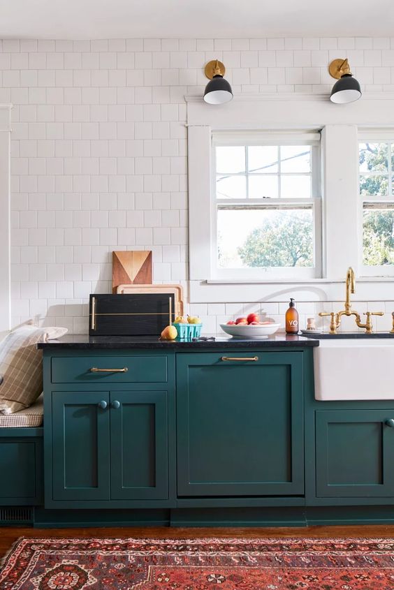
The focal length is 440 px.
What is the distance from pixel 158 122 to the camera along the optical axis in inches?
123

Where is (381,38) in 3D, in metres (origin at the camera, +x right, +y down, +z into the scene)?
(1.32, -1.84, 3.15)

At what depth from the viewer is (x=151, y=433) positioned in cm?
235

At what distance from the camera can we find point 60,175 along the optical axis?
10.2ft

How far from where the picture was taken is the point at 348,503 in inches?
92.6

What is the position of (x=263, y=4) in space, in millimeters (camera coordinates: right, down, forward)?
(419, -1845, 2793)

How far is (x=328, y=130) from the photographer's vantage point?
10.3ft

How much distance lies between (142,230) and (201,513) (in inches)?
72.5

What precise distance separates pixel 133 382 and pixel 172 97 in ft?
6.67

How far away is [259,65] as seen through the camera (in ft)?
10.3

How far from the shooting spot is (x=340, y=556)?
6.87ft

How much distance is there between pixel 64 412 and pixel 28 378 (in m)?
0.32

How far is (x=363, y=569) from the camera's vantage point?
1997 mm

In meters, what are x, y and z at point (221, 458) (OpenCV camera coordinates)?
(0.13, 0.87, 2.35)

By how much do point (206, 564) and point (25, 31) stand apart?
3.45m

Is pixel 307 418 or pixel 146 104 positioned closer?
pixel 307 418

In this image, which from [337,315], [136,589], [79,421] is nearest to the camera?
[136,589]

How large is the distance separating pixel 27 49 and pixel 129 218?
4.62 ft

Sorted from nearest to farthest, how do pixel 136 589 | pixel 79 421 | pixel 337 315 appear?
1. pixel 136 589
2. pixel 79 421
3. pixel 337 315

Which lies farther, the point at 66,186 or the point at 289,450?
the point at 66,186

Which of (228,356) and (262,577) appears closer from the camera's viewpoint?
(262,577)

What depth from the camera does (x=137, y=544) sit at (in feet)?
7.26

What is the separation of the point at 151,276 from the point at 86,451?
124 cm
